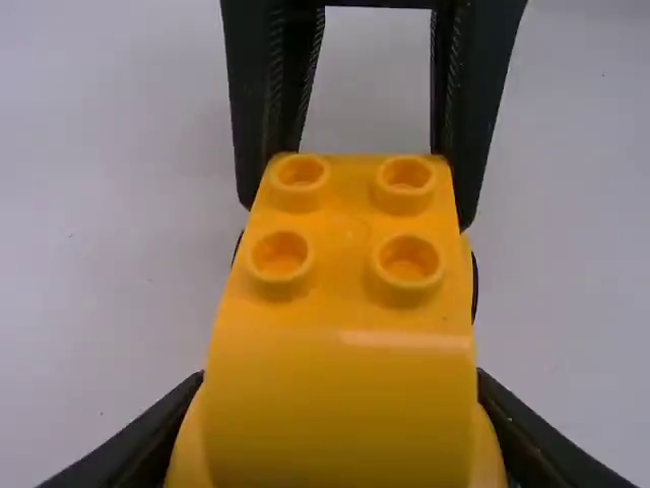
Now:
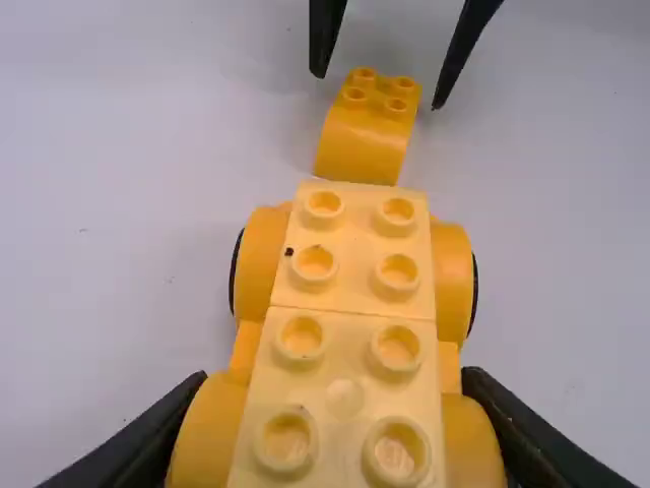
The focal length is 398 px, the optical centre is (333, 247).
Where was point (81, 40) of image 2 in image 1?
[71, 67]
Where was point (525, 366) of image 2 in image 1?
[499, 351]
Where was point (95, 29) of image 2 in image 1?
[85, 56]
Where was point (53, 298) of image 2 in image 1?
[31, 305]
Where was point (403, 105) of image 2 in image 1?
moved
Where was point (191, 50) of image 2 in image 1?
[174, 68]
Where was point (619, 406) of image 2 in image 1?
[598, 387]
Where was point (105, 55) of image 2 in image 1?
[92, 79]
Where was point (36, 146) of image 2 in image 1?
[23, 166]
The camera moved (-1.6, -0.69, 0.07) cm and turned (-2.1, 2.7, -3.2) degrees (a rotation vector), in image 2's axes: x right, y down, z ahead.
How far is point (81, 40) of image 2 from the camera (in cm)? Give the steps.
Match in image 1: (71, 67)
Lens distortion: small
Corrected for the turn = (71, 67) rotated by (2.1, -2.7, 3.2) degrees = (50, 27)
Parallax in x = 50 − 81 = -31 px
Pixels from centre = 50 − 333 = -283 px
Depth = (focal length × move right − pixels from centre × move ahead) ÷ parallax = (398 × (-1.6) − (-283) × 0.07) ÷ (-31) = (-636.8 − (-19.81)) ÷ (-31) = -616.99 ÷ (-31) = 19.9 cm
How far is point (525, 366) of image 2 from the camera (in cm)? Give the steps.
Match in image 1: (499, 351)
Lens distortion: small
Corrected for the turn = (499, 351) rotated by (2.1, -2.7, 3.2) degrees = (471, 342)
Parallax in x = 471 − 525 = -54 px
Pixels from centre = 471 − 333 = 138 px
Depth = (focal length × move right − pixels from centre × move ahead) ÷ parallax = (398 × (-1.6) − 138 × 0.07) ÷ (-54) = (-636.8 − 9.66) ÷ (-54) = -646.46 ÷ (-54) = 12.0 cm
